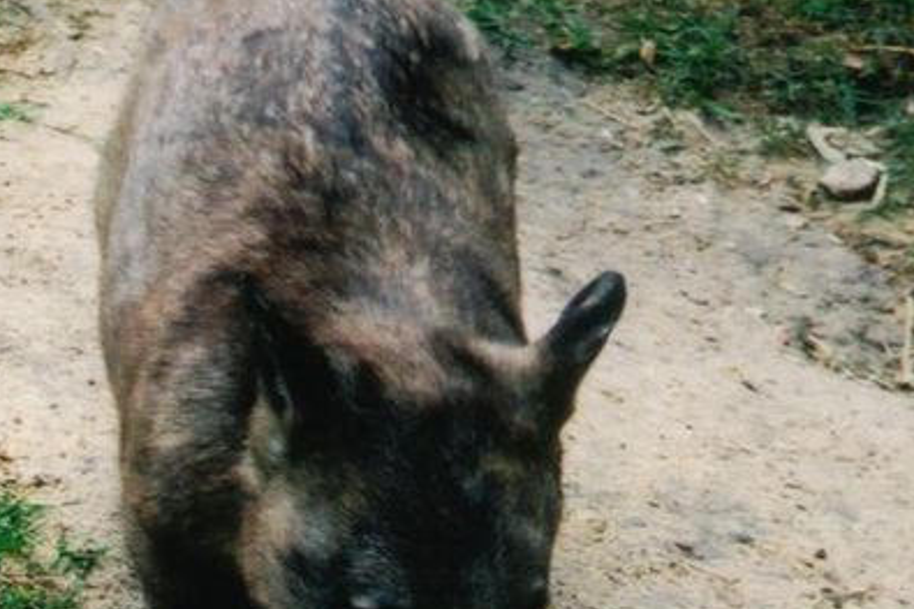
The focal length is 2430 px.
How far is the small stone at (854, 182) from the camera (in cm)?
724.2
